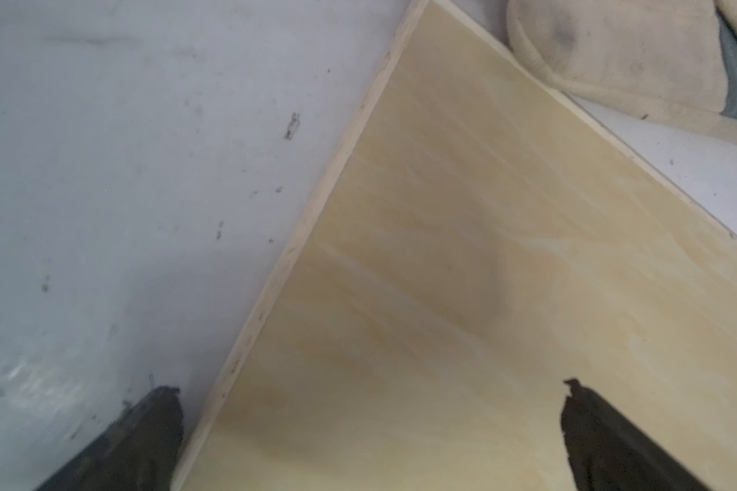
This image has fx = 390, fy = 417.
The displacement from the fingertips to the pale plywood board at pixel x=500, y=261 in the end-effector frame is 3.8 cm right, 1.5 cm up and 3.7 cm forward.
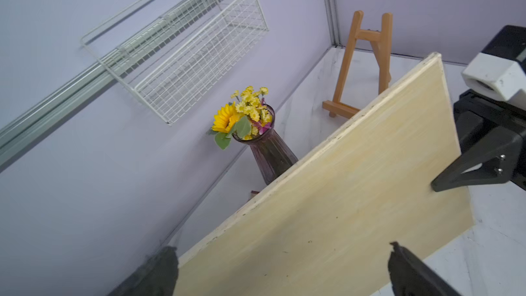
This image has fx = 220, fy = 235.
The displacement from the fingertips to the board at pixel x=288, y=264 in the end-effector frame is 0.1 cm right, 11.8 cm down and 7.8 cm forward.
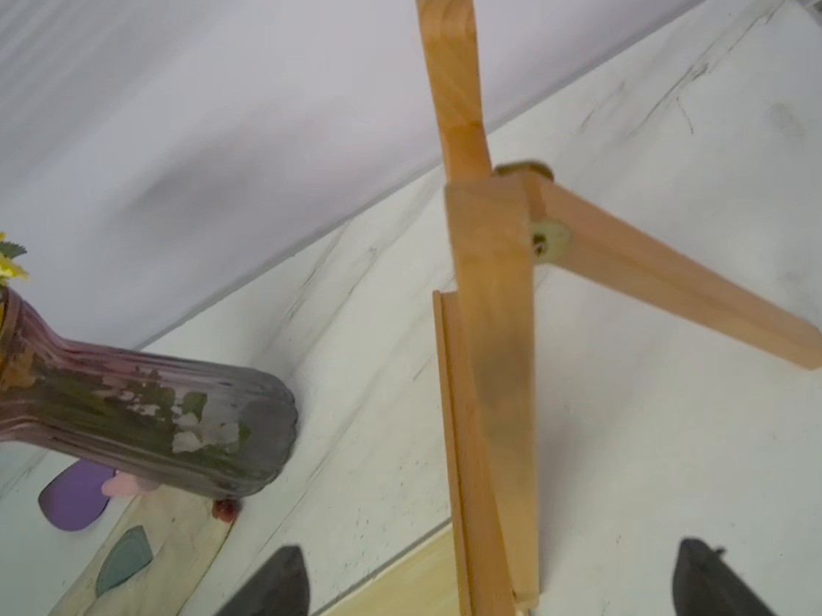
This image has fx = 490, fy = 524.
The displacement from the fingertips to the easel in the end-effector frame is 0.5 cm right, 5.9 cm up and 2.0 cm forward.
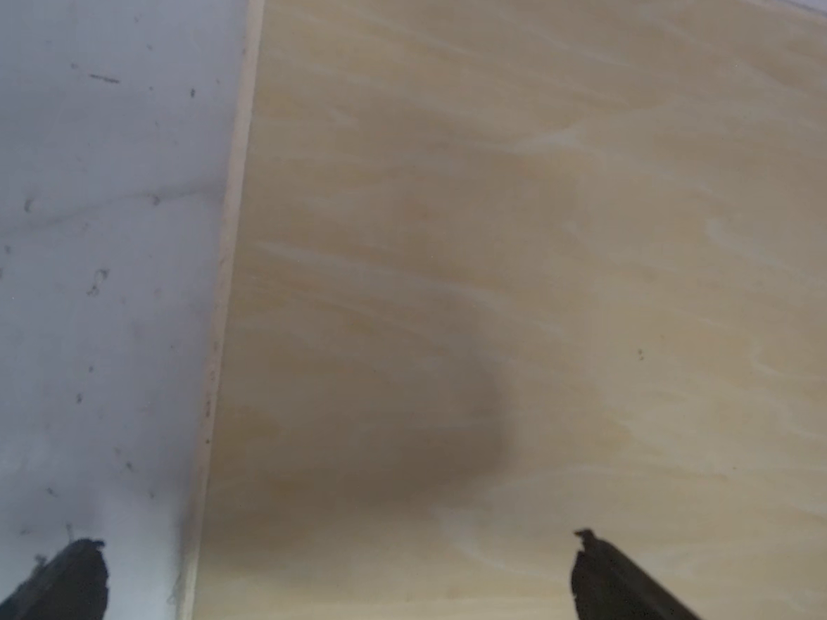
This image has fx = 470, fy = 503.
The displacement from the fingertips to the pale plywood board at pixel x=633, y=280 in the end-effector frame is 7.4 cm right, 3.7 cm up and 5.0 cm forward.
